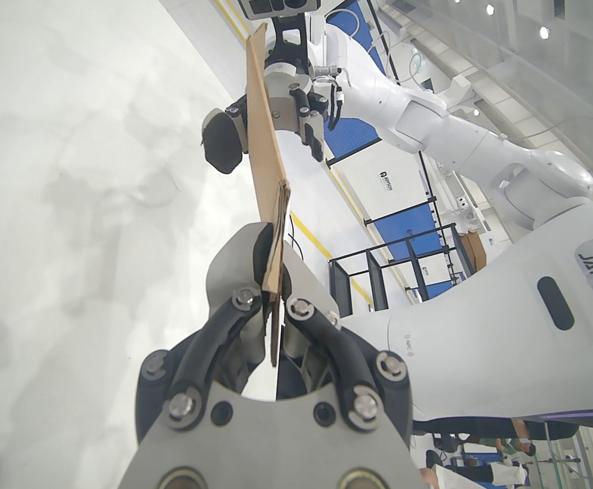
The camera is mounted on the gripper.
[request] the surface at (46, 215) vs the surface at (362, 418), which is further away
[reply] surface at (46, 215)
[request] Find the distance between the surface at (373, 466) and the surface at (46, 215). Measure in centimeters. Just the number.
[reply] 28.8
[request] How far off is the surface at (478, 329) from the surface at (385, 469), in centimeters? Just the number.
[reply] 42.0
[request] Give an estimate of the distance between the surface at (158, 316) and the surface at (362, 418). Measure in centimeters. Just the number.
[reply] 26.8
